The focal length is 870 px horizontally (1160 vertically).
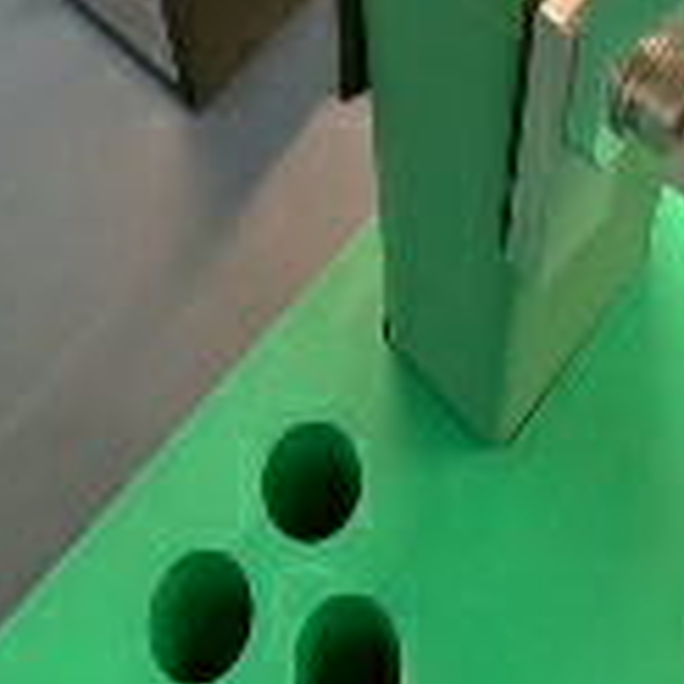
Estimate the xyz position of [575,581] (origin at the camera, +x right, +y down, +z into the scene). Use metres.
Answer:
(0.049, 0.037, 0.180)

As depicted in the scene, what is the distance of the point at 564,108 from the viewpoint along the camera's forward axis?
11.5 centimetres

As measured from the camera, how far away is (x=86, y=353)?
27.2 centimetres

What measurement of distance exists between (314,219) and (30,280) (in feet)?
0.300

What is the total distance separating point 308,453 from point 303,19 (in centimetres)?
15.7

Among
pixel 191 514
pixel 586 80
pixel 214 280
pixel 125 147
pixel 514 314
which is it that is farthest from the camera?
pixel 125 147

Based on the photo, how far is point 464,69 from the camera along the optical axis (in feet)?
0.425

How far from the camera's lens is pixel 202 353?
0.268 meters

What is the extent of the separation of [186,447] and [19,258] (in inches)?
4.65

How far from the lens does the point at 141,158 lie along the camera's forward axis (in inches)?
11.84

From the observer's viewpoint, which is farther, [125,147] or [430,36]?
[125,147]

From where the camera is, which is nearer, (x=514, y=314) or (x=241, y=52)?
(x=514, y=314)

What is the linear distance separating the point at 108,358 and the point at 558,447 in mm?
143

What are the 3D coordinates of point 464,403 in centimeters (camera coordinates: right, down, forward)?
(2.7, 1.0, 19.1)

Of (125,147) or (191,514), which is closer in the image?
(191,514)

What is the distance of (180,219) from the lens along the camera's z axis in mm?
289

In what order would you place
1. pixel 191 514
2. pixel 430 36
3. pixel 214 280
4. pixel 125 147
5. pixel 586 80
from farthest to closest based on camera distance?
pixel 125 147
pixel 214 280
pixel 191 514
pixel 430 36
pixel 586 80

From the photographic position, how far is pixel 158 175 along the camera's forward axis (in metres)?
0.297

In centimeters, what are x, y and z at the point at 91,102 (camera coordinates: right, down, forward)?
(-8.8, -6.4, 31.3)

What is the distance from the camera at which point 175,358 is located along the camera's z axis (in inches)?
10.55

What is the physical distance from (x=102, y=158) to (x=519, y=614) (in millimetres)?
193

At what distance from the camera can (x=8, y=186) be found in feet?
0.986

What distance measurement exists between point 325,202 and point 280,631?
0.432 ft
